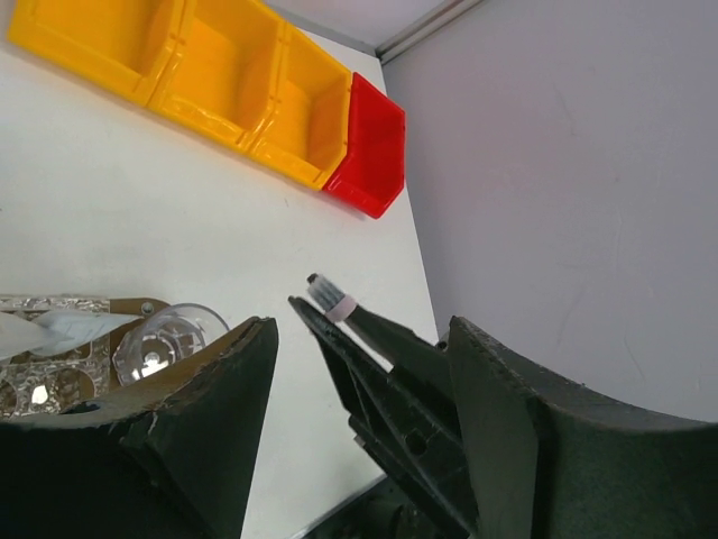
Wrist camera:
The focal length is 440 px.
Compute the depth of point (182, 446) in camera coordinates. In metres, please. Format: JSON
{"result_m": 0.077}
Estimate the distance from the camera to point (49, 63). In metres, please. Format: JSON
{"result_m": 0.428}
If I drew a straight line from point (364, 314) to point (380, 213), how long would it be (metres)? Format: JSON
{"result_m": 0.522}
Is it the case that point (364, 314) lies farther from the camera than point (104, 272)? Format: JSON
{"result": false}
depth from camera for point (592, 57)
In metres, please. Format: JSON
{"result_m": 0.639}
